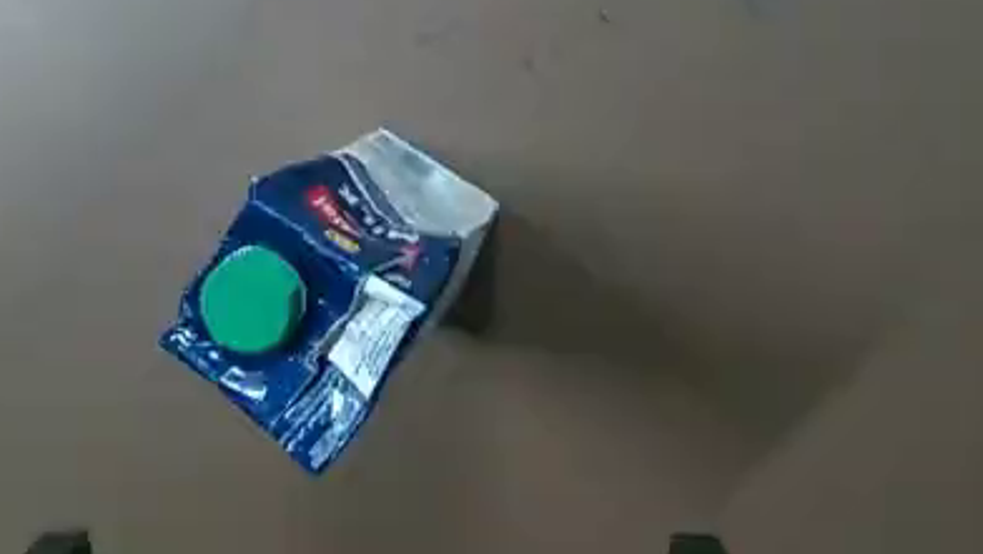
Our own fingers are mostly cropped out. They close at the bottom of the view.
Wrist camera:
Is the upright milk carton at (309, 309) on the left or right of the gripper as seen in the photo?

Left

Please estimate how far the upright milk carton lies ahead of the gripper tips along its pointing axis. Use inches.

6.2 inches

